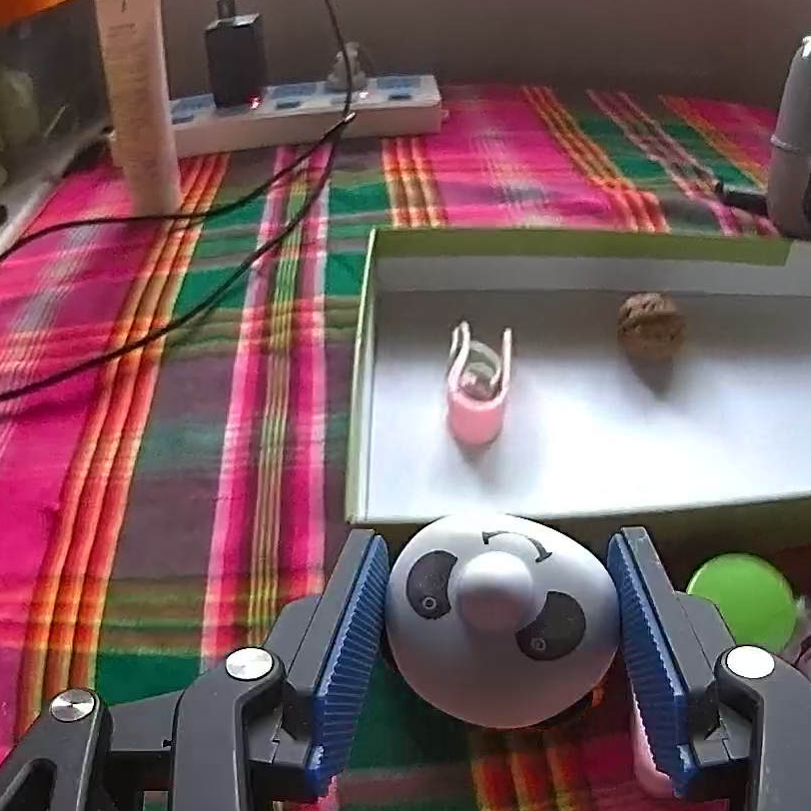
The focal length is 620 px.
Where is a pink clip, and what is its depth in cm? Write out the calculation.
Pixel: (476, 374)
Edges: (446, 381), (508, 388)
Span in pixels = sqrt((508 - 446)**2 + (388 - 381)**2) = 62 px
True span ~ 2.2 cm
Depth = focal length * true span / span in pixels = 620 * 2.2 / 62 = 22.0 cm
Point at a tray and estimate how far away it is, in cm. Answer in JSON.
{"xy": [804, 414], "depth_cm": 23.9}
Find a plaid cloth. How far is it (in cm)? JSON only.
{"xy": [127, 527], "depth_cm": 18.1}
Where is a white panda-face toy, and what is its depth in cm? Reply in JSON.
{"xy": [498, 608], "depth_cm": 9.9}
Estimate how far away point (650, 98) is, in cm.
53.7
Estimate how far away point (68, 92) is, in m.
0.419
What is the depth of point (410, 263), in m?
0.267
